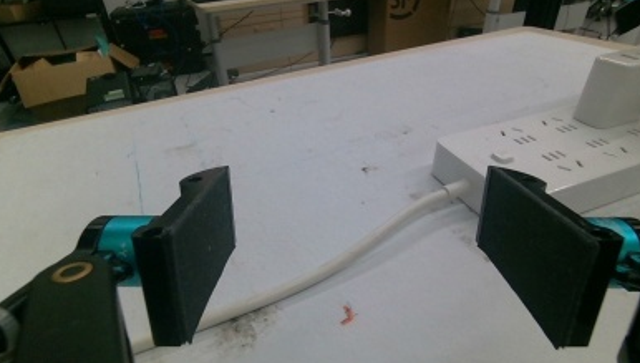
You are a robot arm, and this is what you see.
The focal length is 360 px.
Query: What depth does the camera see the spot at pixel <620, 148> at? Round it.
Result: 25 centimeters
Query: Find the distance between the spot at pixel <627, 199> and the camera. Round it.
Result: 25 centimeters
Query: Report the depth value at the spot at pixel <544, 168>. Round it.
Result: 23 centimeters
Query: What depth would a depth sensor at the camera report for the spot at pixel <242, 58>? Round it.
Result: 191 centimeters
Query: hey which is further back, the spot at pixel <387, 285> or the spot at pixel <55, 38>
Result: the spot at pixel <55, 38>
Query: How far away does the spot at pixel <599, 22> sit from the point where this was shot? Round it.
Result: 247 centimeters
